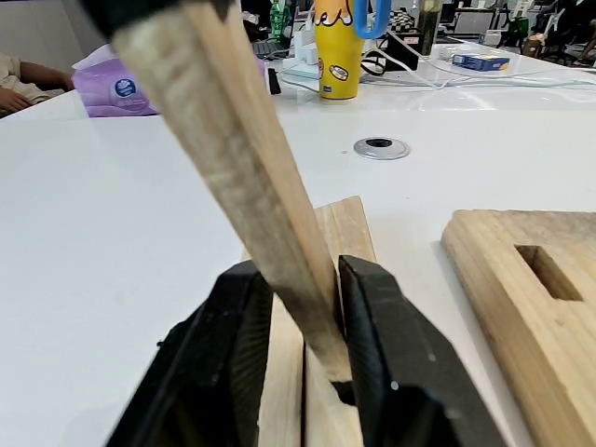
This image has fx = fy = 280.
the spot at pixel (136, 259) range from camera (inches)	7.1
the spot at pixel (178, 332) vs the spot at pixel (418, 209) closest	spot at pixel (178, 332)
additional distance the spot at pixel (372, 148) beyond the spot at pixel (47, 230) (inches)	4.0
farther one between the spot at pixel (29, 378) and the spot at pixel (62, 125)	spot at pixel (62, 125)
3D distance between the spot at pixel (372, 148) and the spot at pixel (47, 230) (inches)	11.6
